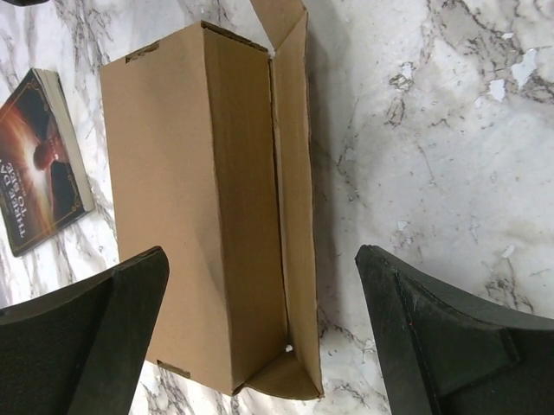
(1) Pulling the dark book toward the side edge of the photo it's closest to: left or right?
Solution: left
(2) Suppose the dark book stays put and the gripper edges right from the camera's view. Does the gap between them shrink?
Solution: no
